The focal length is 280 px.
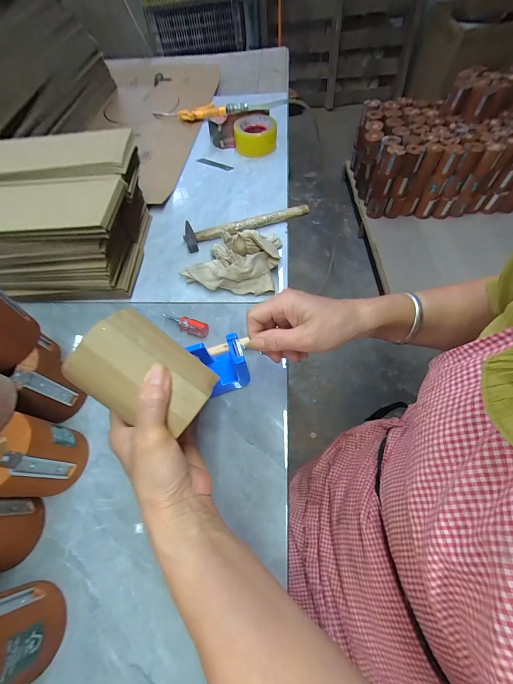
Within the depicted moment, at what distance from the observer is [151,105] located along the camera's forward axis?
79.5cm

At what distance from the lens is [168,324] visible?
0.441m

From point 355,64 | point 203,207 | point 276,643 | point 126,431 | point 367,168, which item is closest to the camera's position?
point 276,643

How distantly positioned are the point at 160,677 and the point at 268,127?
0.896 m

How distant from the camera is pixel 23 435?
0.278m

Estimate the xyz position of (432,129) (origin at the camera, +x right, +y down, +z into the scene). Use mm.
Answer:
(672, -812, 1068)

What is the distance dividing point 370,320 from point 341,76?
6.161 feet

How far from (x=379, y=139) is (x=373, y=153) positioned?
2.00 inches

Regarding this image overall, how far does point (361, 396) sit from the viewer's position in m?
1.064

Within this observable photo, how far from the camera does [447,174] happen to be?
1.090 m

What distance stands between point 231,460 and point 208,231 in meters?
0.399

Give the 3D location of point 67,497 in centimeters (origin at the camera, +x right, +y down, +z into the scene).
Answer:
(-22.7, 18.7, 33.6)

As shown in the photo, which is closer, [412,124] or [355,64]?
[412,124]

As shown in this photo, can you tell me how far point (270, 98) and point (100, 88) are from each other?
0.475 m

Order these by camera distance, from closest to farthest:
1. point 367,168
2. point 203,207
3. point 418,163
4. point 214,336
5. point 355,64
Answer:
point 214,336
point 203,207
point 418,163
point 367,168
point 355,64

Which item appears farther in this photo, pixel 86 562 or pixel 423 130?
pixel 423 130

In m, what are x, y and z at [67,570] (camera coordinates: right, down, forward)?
(-0.203, 0.246, 0.301)

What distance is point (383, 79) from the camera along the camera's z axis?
152.9cm

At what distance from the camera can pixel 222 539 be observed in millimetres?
211

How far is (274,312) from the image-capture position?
29.1 centimetres

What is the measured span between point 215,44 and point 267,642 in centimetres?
189.5

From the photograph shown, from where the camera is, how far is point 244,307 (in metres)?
0.456

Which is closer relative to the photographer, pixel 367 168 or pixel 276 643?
pixel 276 643
